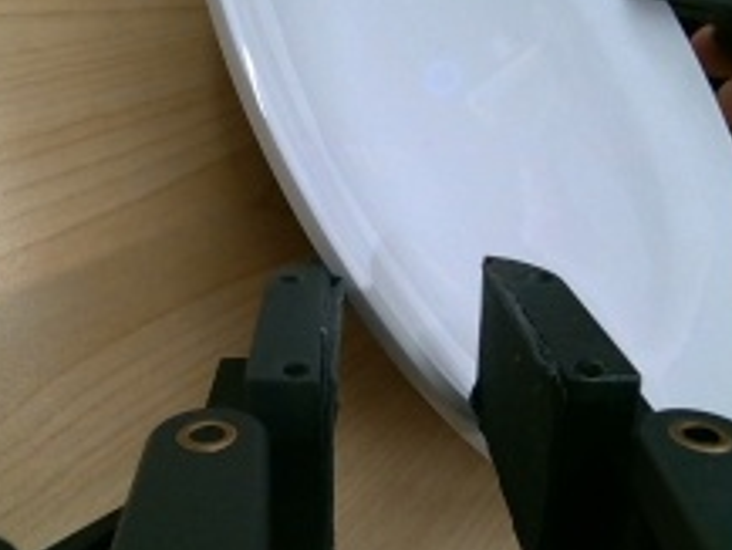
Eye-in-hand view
camera range to pixel (629, 531): 7.0 centimetres
lens-to-pixel (595, 349) distance: 7.7 centimetres
depth at pixel (598, 355): 7.5 centimetres
pixel (511, 312) depth from viewpoint: 8.7 centimetres
viewer distance to pixel (490, 106): 19.5 centimetres
depth reading for pixel (281, 227): 15.4 centimetres
